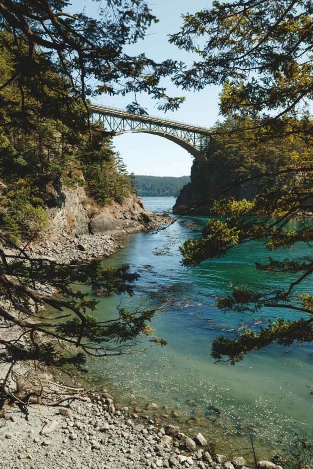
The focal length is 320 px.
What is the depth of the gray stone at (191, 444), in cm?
644.1
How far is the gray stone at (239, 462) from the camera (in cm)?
608.2
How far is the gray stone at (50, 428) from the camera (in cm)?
648.8
